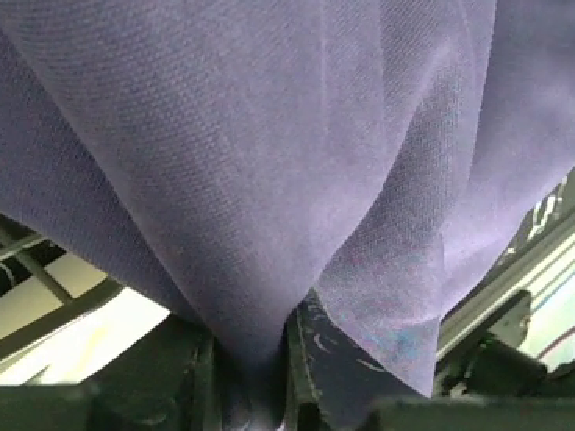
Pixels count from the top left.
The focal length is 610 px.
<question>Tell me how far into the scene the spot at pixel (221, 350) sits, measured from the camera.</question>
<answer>10.4 centimeters</answer>
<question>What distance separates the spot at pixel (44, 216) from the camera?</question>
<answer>9.8 centimeters</answer>
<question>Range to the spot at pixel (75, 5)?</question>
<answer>7.1 centimeters</answer>
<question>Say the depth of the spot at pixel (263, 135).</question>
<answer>9.3 centimeters</answer>
